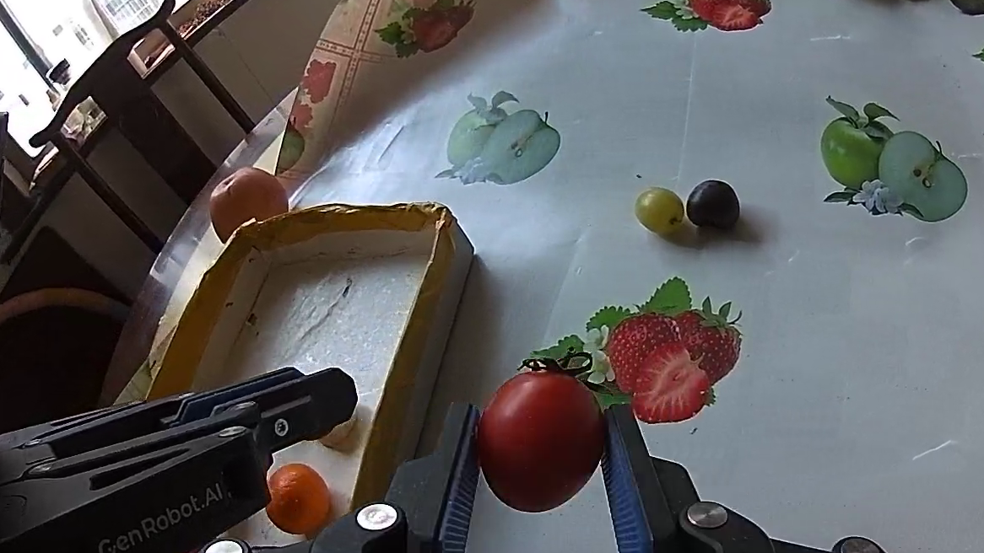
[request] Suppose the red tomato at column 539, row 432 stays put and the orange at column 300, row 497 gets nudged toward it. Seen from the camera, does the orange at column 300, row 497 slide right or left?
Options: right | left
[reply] right
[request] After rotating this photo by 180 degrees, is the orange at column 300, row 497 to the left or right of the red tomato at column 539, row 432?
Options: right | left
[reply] right
